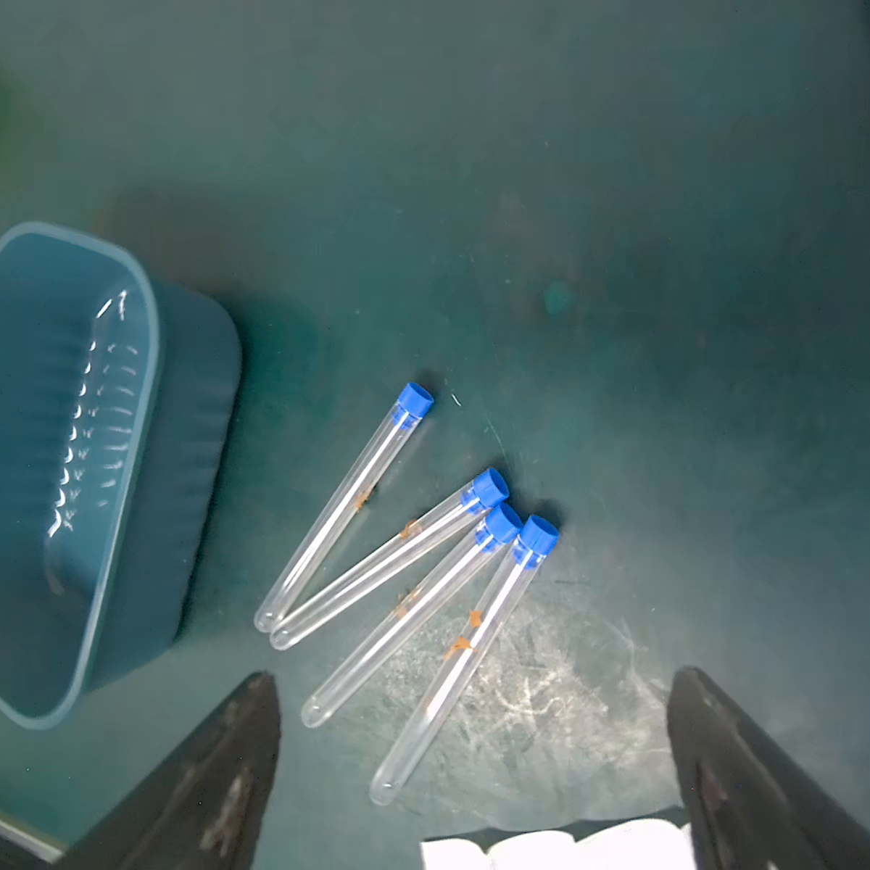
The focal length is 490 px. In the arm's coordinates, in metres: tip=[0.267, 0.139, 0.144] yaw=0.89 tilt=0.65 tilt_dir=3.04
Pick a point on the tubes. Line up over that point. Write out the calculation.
Tubes: at (410, 610)
Where the gripper would land: (584, 568)
Error right in the image ≈ -0.087 m
Error up in the image ≈ -0.028 m
Image right, in the arm's axes = (cos(yaw), sin(yaw)) = (cos(0.89), sin(0.89)) = (0.629, 0.777)
Image up, in the arm's axes = (-sin(yaw), cos(yaw)) = (-0.777, 0.629)
Move = error right × image right + error up × image up = -0.087 × (0.629, 0.777) + (-0.028) × (-0.777, 0.629) = (-0.033, -0.085) m
Goal = tip + move = (0.267, 0.139) + (-0.033, -0.085) = (0.234, 0.054) m
Distance to move = √((-0.033)² + (-0.085)²) = 0.091 m
Lined up before the move (within 0.02 m)? 0.091 ≥ 0.02, so no
